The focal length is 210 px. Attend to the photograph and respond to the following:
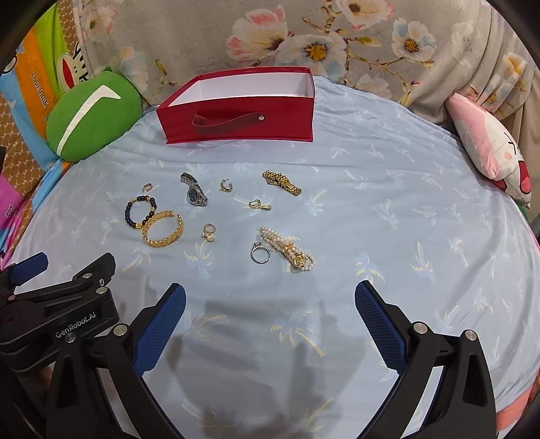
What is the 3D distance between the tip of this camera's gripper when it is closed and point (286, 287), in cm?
7.4

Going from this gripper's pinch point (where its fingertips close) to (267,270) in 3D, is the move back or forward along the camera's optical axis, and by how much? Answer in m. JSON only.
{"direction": "forward", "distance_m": 0.082}

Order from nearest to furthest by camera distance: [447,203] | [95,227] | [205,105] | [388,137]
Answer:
[95,227] → [447,203] → [205,105] → [388,137]

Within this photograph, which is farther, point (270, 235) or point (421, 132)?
point (421, 132)

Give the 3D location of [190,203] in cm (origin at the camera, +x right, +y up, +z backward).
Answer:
(-11.4, 3.4, -27.8)

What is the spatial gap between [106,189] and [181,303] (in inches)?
14.46

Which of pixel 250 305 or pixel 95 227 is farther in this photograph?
pixel 95 227

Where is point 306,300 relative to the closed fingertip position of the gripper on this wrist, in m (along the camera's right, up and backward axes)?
(0.032, -0.033, -0.059)

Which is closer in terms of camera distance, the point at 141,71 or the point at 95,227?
the point at 95,227

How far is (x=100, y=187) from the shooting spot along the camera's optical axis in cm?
32.0

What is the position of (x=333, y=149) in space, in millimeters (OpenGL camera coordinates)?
(119, 146, -366)

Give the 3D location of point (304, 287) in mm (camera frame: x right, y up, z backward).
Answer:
(33, -59, -198)

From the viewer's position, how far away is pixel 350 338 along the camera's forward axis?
0.530ft

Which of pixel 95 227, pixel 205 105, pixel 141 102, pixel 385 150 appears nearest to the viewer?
pixel 95 227

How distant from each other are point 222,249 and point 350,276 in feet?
0.46

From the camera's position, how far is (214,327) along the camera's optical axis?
0.17 meters

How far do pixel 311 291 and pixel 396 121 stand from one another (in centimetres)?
56.0

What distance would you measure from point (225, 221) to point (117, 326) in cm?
19.8

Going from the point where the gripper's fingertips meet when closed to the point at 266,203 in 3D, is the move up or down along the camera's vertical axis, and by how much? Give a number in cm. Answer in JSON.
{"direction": "up", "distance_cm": 6.7}

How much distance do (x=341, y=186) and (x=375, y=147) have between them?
0.18 meters

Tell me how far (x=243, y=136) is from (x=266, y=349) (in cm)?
37.0

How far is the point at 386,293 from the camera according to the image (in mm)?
188

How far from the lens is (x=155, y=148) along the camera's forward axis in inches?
15.21

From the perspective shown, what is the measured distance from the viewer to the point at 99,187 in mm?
321

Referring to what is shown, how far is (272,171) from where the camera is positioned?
314 millimetres

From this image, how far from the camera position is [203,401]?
0.411 feet

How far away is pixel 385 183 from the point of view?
303 mm
